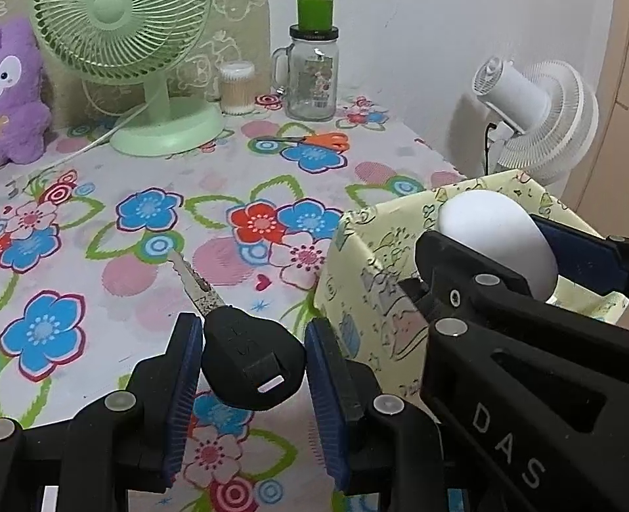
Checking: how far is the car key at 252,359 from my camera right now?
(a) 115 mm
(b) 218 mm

a

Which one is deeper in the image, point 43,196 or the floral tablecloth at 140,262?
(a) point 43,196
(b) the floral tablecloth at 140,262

a

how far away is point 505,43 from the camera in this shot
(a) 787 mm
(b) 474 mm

a

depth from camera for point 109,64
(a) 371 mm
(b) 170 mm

a

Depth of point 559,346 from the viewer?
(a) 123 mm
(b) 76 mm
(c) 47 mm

b

